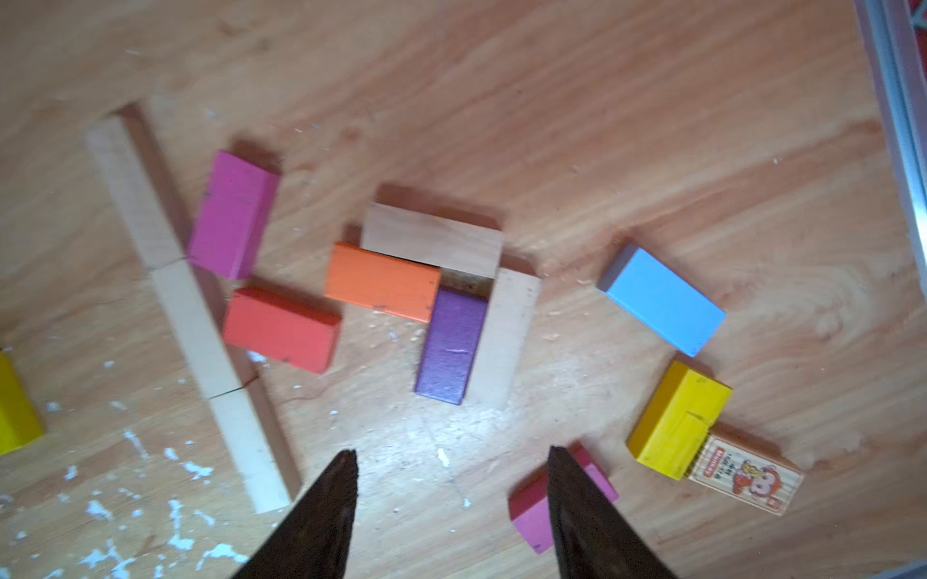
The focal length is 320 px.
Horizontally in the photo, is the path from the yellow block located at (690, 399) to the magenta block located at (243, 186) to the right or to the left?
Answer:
left
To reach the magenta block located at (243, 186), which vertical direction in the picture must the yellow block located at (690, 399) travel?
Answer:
up
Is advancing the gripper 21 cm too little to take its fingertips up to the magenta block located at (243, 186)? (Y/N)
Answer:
N.
